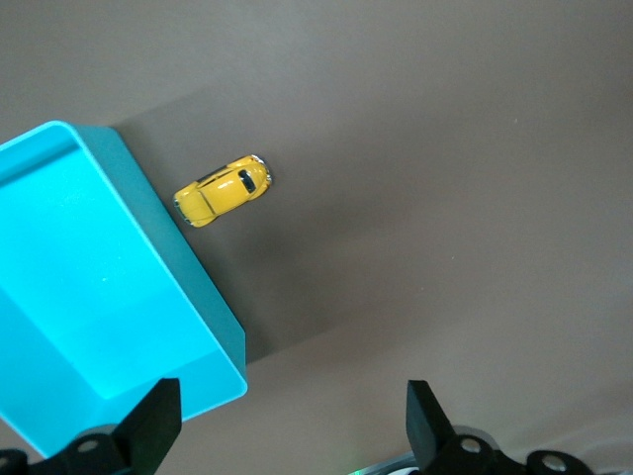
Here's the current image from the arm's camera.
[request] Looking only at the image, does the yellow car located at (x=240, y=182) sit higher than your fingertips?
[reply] yes
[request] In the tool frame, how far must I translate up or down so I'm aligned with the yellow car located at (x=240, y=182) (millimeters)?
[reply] up 103
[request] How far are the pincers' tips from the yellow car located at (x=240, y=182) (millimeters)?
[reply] 282
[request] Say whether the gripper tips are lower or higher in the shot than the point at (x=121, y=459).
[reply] higher
